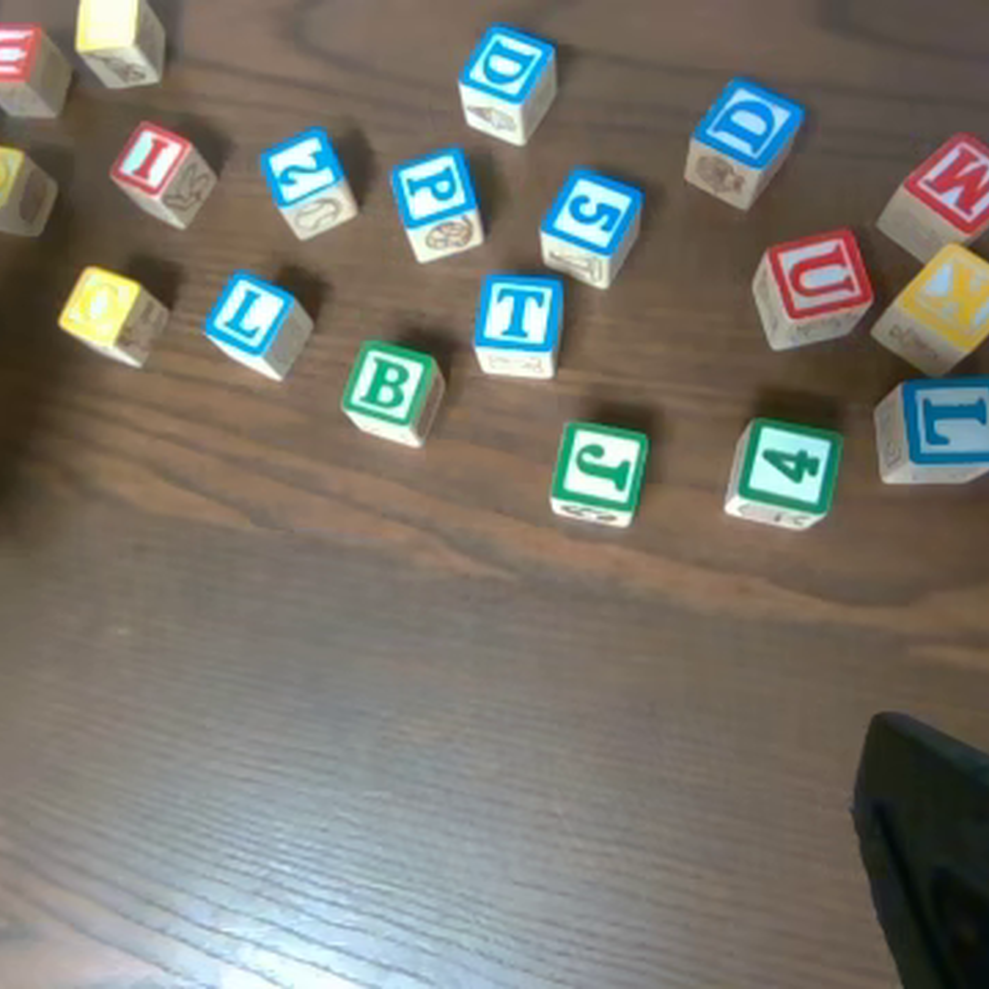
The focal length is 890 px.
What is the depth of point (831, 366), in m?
0.338
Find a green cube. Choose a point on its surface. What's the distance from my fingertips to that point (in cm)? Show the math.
Where the fingertips would meet: at (370, 817), depth ≈ 9.5 cm
Green cube: at (597, 476), depth ≈ 31.9 cm
Forward = object depth − fingertip depth = 31.9 − 9.5 = 22.4 cm
Right of the fingertips ≈ 8.1 cm
Down from the fingertips ≈ -4.0 cm
Distance = √(forward² + right² + down²) = √(22.4² + 8.1² + (-4.0)²) = 24.2 cm
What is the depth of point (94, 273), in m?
0.384
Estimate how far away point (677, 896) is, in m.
0.312
